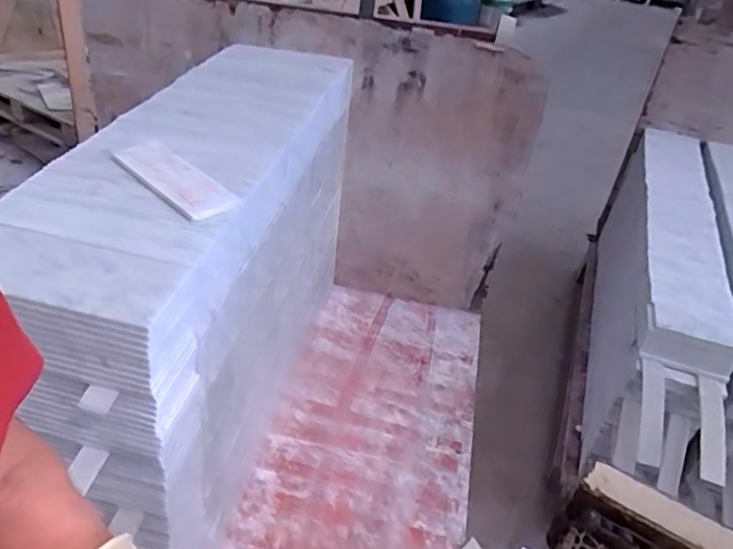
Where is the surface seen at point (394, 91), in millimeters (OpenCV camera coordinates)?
(69, -457, 1398)

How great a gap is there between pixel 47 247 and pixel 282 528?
2.455 feet

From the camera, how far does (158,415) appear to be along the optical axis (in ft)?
2.25

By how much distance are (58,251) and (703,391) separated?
1144mm

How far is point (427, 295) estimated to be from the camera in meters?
1.79

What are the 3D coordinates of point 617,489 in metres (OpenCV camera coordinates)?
(0.278, 0.238, 0.621)

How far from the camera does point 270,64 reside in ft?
4.45

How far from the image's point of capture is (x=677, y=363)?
1.11m

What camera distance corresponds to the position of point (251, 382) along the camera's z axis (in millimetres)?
1105

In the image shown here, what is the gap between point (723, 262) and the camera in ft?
4.50

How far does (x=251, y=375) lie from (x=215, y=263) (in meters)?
0.40

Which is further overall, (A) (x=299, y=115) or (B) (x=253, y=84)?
(B) (x=253, y=84)

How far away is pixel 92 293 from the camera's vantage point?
635 millimetres

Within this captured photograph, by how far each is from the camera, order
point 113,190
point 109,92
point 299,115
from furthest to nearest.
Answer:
point 109,92 → point 299,115 → point 113,190

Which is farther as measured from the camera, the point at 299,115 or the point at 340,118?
the point at 340,118

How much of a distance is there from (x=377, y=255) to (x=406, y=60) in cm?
59.8

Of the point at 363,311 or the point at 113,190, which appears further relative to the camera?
the point at 363,311

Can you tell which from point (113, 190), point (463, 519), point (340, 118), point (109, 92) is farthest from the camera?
point (109, 92)

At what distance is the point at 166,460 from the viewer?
28.77 inches

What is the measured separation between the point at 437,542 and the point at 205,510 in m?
0.51

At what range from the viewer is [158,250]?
27.95 inches

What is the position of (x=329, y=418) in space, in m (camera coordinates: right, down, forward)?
(-0.093, 0.360, 1.400)

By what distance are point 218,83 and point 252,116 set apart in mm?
185
